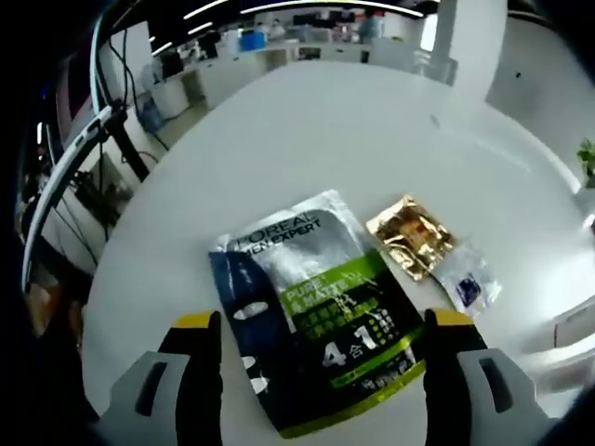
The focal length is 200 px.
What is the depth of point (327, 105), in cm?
28.8
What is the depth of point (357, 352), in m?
0.100
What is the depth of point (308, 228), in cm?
15.0
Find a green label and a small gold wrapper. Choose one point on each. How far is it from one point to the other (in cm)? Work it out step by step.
Green label: pixel (327, 285), depth ≈ 12.6 cm
Small gold wrapper: pixel (416, 239), depth ≈ 14.4 cm
Difference across the image ≈ 7.8 cm
Depth difference = 14.4 − 12.6 = 1.8 cm
Distance = √(difference across the image² + depth difference²) = √(7.8² + 1.8²) = 8.0 cm
